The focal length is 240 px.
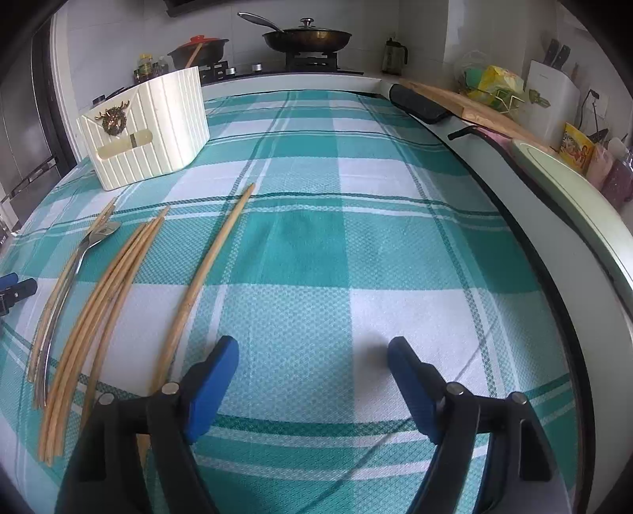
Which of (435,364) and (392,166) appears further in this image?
(392,166)

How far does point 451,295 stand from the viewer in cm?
13.6

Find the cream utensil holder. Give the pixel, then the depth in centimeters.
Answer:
(158, 123), 19.0 centimeters

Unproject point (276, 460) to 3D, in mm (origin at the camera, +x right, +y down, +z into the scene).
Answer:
(-16, 83, 83)

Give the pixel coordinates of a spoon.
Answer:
[75, 273]

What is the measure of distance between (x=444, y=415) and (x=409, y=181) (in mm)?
219

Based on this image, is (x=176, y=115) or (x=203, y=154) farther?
(x=203, y=154)

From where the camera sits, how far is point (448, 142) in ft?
0.878

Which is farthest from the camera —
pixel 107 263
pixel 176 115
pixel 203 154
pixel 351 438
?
pixel 203 154

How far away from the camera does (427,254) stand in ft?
0.522

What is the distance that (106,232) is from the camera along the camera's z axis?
6.89 inches

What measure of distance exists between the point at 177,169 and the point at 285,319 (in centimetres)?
24.4

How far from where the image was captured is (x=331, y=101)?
0.452 m

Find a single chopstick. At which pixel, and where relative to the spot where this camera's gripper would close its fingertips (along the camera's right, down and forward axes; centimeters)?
(204,265), offset (-7.2, -4.1, 2.0)

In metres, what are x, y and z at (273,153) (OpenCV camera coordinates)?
(-0.045, -0.141, 0.259)

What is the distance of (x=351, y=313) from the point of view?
0.131 meters

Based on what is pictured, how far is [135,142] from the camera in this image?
0.198 meters

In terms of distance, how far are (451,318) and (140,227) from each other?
0.832 feet

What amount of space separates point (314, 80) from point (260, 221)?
0.579m

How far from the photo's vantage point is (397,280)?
0.144 m
